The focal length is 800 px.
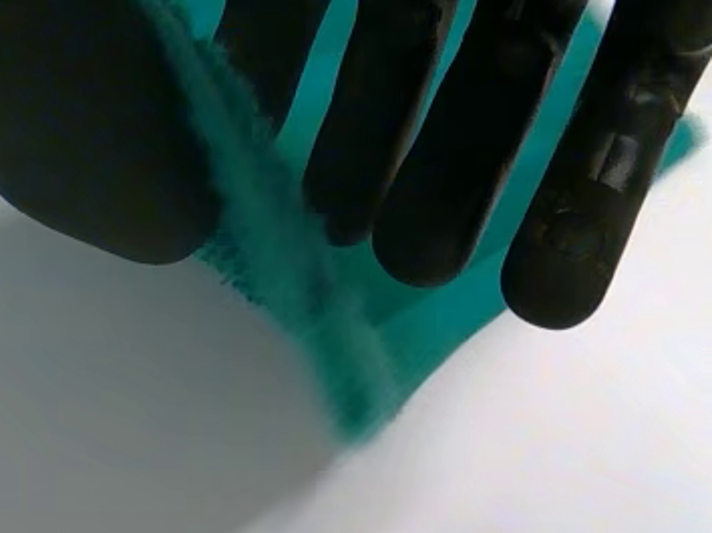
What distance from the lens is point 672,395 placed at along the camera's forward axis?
307mm

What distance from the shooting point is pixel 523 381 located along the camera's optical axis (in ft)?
0.860

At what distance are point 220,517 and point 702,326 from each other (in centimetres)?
24.4

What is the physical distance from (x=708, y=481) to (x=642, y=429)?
0.122 feet

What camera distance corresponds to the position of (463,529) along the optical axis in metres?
0.221

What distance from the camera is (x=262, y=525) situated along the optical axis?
0.617 feet

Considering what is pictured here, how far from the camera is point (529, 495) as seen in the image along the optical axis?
24.0 centimetres

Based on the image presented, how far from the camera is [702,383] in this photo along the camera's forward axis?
1.062 ft

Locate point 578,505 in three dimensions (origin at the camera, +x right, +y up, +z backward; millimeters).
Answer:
(70, -76, -251)

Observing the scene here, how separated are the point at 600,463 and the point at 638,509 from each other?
2.2 cm

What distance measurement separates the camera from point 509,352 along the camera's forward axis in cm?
26.5

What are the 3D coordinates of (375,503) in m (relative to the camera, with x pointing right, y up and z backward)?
(0.005, -0.063, -0.208)

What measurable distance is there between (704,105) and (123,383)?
1.335 ft

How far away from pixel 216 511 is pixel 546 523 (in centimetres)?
10.9

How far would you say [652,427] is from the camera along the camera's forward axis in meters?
0.291

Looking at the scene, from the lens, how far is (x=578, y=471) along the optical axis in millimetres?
257

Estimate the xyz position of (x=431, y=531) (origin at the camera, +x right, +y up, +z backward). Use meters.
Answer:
(0.021, -0.073, -0.215)

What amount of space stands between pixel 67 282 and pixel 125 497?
52 mm
